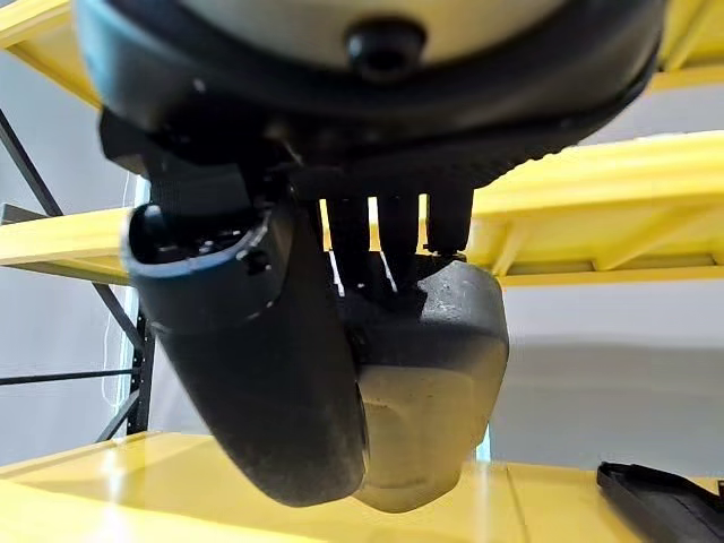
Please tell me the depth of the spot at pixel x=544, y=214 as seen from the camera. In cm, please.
27.8cm
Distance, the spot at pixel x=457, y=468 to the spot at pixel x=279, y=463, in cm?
6.3cm
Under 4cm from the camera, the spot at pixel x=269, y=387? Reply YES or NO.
NO
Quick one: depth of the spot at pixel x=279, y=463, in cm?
7.8cm
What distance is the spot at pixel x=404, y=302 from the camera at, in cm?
9.3cm
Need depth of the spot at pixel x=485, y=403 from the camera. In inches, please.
3.9in
